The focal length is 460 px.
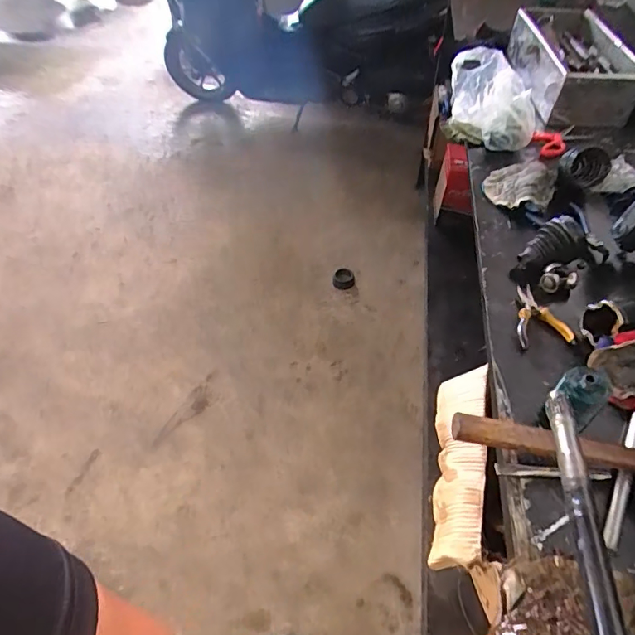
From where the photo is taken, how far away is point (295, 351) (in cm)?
187.0

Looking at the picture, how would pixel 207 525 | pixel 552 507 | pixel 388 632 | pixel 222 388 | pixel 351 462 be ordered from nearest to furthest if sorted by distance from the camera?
pixel 552 507
pixel 388 632
pixel 207 525
pixel 351 462
pixel 222 388

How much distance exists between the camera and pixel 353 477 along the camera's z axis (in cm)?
150.7

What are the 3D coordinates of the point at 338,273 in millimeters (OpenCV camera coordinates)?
(99, -207, 2158)

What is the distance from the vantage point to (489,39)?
2133 millimetres

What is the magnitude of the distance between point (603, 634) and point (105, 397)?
167.5 centimetres

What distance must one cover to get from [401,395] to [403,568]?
0.590m

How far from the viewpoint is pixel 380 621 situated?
121.8cm

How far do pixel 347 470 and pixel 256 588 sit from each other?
436 millimetres

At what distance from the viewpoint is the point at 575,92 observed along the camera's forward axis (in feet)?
4.196

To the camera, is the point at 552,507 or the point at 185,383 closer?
the point at 552,507

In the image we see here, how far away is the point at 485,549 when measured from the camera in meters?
0.724

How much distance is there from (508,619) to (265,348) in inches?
59.65

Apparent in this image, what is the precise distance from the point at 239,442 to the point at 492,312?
108.7 centimetres

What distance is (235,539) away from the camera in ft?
4.487

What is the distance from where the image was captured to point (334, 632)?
1176 millimetres

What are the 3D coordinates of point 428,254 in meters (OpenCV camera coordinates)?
(0.491, -0.278, 2.048)

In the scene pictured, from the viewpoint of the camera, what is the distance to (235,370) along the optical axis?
181.2 cm

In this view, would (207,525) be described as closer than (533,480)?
No

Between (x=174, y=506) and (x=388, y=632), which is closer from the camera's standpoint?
(x=388, y=632)

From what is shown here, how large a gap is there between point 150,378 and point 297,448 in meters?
0.637

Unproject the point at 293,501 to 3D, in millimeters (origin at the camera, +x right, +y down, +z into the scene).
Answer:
(-74, 559, 1398)

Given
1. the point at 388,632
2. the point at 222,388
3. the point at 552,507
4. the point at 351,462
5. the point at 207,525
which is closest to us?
the point at 552,507
